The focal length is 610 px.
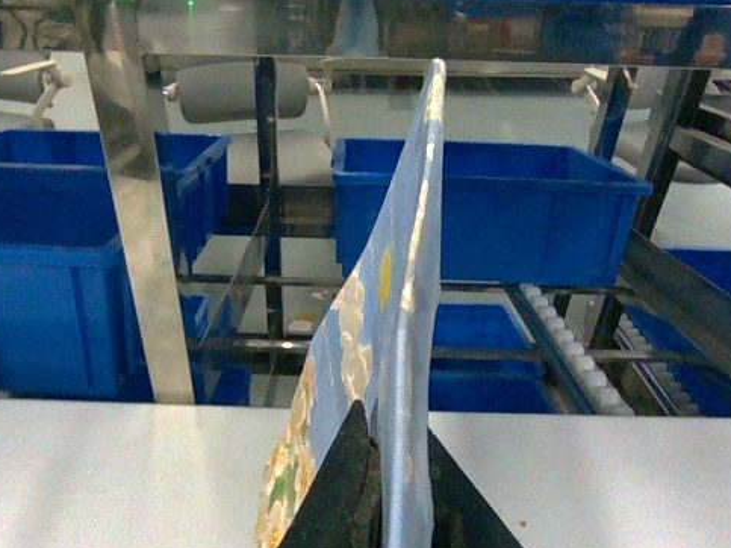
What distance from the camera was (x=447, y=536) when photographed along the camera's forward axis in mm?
70

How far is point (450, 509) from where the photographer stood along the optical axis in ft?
0.24

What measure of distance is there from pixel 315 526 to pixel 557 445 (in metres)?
0.50

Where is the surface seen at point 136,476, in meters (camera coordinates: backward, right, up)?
(-0.478, -0.183, -0.163)

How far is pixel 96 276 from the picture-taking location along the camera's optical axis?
55.2 cm

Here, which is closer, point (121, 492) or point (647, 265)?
point (121, 492)

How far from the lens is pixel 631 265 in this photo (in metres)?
1.02

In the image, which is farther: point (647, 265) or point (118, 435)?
point (647, 265)

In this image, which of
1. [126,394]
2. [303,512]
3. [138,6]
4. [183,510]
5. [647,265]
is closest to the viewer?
[303,512]

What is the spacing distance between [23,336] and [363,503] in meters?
0.61

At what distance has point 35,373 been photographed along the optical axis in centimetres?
59.8

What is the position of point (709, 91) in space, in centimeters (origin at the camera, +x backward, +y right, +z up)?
(-113.9, 62.1, 33.0)

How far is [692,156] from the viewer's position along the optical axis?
1.01 m

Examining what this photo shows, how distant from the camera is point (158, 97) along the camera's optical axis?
410 millimetres

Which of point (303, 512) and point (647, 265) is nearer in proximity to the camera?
point (303, 512)

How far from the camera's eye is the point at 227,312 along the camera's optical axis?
2.483ft

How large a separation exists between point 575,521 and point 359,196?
0.54m

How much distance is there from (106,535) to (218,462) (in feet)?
0.32

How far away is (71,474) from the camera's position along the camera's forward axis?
0.48 metres

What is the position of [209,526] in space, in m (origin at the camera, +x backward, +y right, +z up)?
(-0.448, -0.116, -0.189)

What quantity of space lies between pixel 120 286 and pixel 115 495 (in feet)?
0.67

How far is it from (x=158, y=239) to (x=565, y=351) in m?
0.54

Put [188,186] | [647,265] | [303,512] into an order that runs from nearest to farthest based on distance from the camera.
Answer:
[303,512] < [188,186] < [647,265]
